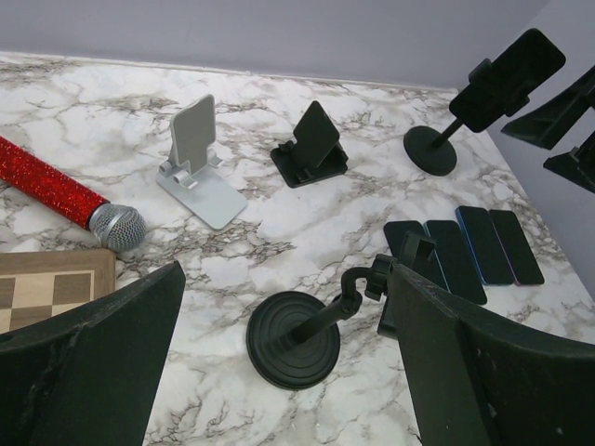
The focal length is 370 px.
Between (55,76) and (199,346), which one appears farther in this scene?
(55,76)

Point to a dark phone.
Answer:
[509,76]

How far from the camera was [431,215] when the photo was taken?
24.41 inches

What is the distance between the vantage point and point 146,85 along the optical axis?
21.05 inches

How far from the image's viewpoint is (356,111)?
68.2cm

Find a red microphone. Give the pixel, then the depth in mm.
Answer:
(55, 190), 380 mm

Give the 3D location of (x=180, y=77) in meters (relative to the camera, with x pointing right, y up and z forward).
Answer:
(-0.187, 0.235, 0.567)

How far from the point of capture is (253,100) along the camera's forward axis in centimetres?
59.9

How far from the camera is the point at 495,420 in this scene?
6.9 centimetres

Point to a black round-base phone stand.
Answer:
(430, 149)

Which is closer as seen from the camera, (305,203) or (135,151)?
(135,151)

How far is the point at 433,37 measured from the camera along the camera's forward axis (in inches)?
27.69

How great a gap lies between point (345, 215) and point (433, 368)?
1.493 feet

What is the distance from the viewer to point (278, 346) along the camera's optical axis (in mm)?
406

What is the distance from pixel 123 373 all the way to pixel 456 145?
0.775m

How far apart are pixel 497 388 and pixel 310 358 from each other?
36.6cm

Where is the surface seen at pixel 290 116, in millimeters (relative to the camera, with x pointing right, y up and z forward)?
(-16, 187, 613)

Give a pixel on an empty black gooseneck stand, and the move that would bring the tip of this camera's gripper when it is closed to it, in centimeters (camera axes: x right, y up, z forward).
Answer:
[293, 339], offset (-0.1, -10.9, 26.5)

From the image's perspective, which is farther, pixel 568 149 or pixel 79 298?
pixel 568 149

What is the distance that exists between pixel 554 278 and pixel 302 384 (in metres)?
0.533

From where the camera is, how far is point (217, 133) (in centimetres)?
53.9
